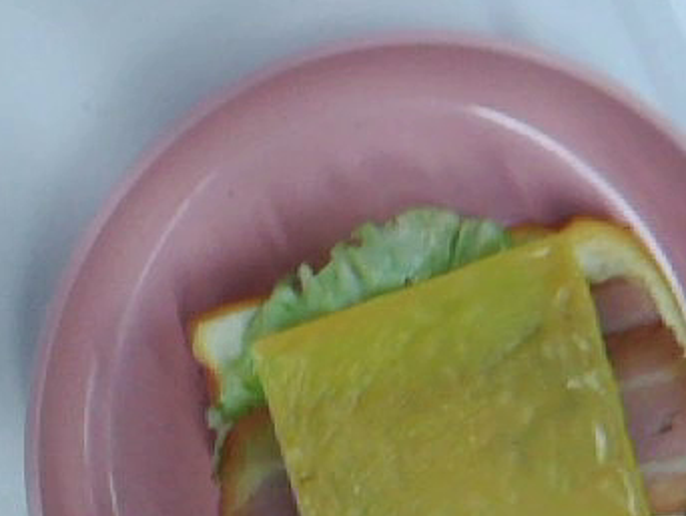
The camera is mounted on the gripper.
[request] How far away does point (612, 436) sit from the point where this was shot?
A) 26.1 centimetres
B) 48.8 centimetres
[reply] A)
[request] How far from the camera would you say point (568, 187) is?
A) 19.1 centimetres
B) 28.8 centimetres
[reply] B)
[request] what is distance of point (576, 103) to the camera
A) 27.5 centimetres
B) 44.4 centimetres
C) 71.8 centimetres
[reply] A)
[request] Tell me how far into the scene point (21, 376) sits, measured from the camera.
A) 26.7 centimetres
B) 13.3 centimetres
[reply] A)
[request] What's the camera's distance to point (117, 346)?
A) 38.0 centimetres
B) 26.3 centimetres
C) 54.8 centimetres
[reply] B)
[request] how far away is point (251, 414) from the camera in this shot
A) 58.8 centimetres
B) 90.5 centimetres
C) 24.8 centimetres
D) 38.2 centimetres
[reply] C)
